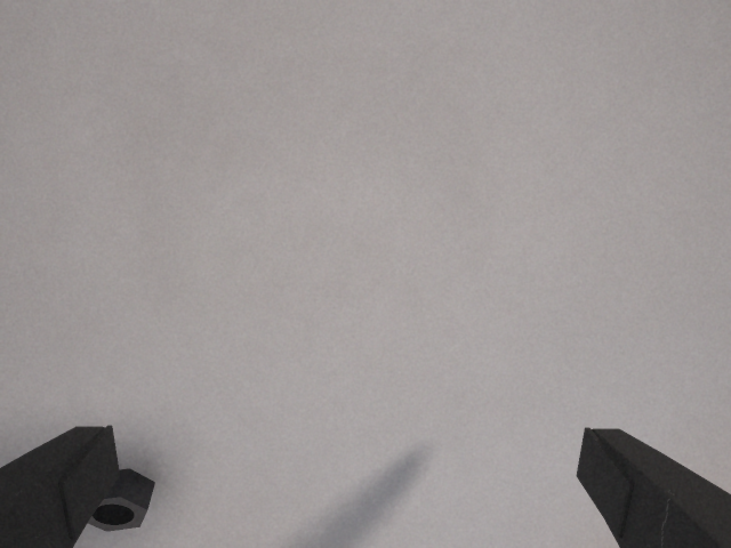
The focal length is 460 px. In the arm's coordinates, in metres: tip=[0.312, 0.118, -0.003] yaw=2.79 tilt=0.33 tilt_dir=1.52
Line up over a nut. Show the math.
Nut: at (127, 494)
Spot straight below the gripper: (340, 345)
Error right in the picture ~ -0.070 m
Error up in the picture ~ -0.052 m
Picture right, in the arm's axes = (cos(yaw), sin(yaw)) = (cos(2.79), sin(2.79)) = (-0.939, 0.344)
Picture up, in the arm's axes = (-sin(yaw), cos(yaw)) = (-0.344, -0.939)
Move = error right * picture right + error up * picture up = -0.070 * (-0.939, 0.344) + (-0.052) * (-0.344, -0.939) = (0.084, 0.025) m
Goal = tip + move = (0.312, 0.118) + (0.084, 0.025) = (0.396, 0.143) m
Length of the move = sqrt(0.084**2 + 0.025**2) = 0.088 m
Lined up to begin with (within 0.02 m)? 0.088 >= 0.02, so no
